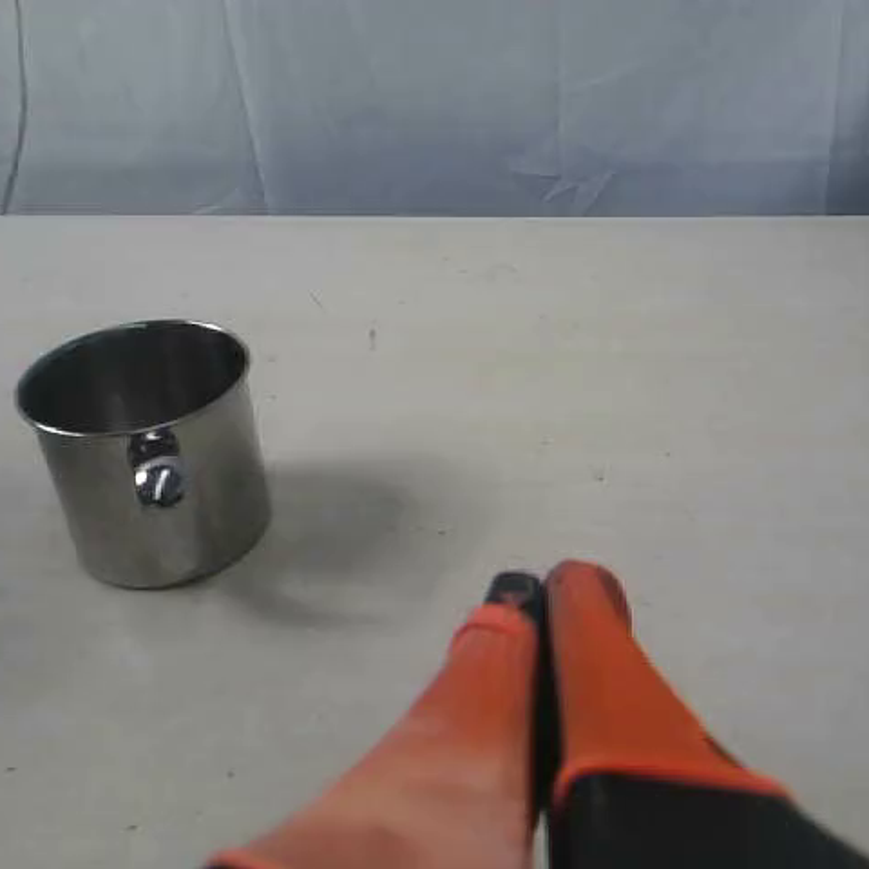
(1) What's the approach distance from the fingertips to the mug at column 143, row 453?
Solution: For the fingertips to be even with the mug at column 143, row 453, the arm must advance 0.190 m.
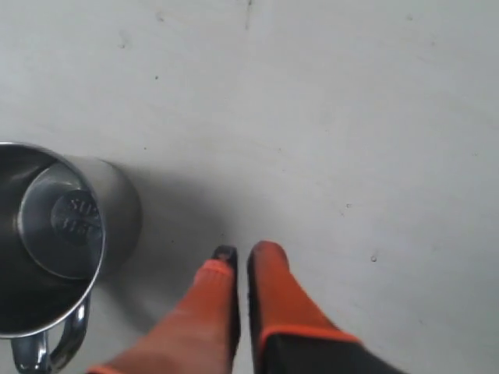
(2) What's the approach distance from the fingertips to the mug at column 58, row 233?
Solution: For the fingertips to be even with the mug at column 58, row 233, the arm must advance 0.111 m.
